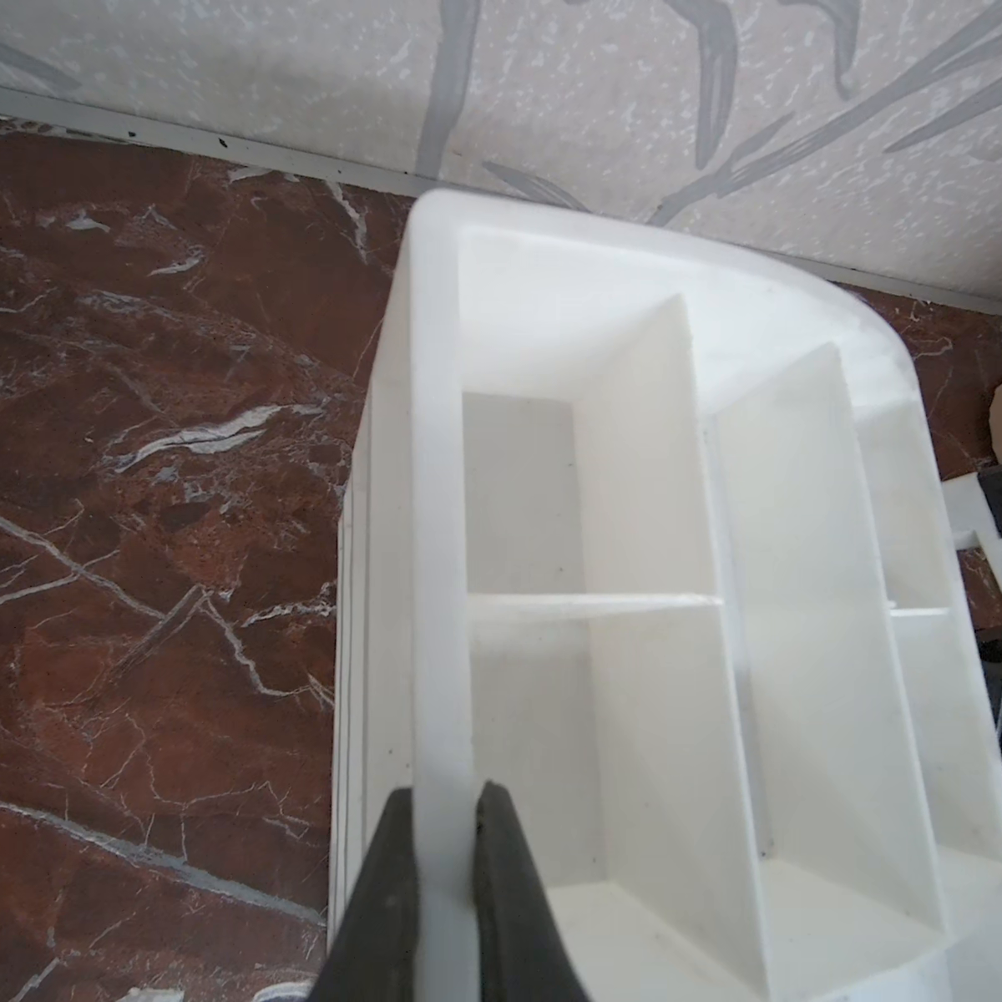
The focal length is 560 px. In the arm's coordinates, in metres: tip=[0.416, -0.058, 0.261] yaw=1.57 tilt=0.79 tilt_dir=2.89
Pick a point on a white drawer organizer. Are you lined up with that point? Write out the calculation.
White drawer organizer: pixel (650, 485)
Going straight down, the gripper lands at: (450, 815)
Gap right in the picture ≈ 0.051 m
Gap up in the picture ≈ 0.062 m
Picture right, in the arm's axes = (cos(yaw), sin(yaw)) = (cos(1.57), sin(1.57)) = (0.001, 1.000)
Picture up, in the arm's axes = (-sin(yaw), cos(yaw)) = (-1.000, 0.001)
Move = gap right × picture right + gap up × picture up = 0.051 × (0.001, 1.000) + 0.062 × (-1.000, 0.001) = (-0.062, 0.051) m
New position = tip + move = (0.416, -0.058) + (-0.062, 0.051) = (0.354, -0.007) m
Length of the move = √((-0.062)² + 0.051²) = 0.080 m
Lined up (within 0.02 m)? 0.080 ≥ 0.02, so no
